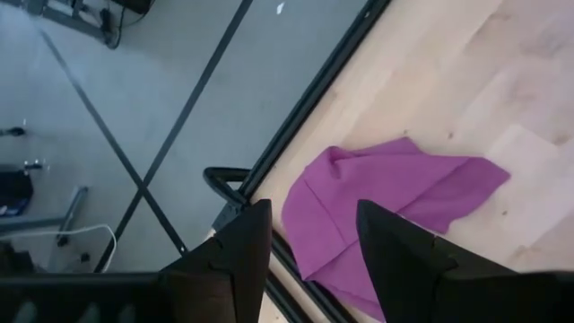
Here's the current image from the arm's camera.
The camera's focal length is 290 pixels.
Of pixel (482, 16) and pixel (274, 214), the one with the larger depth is pixel (274, 214).
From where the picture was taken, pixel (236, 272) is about 6.0 cm away.
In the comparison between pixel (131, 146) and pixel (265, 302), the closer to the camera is pixel (265, 302).
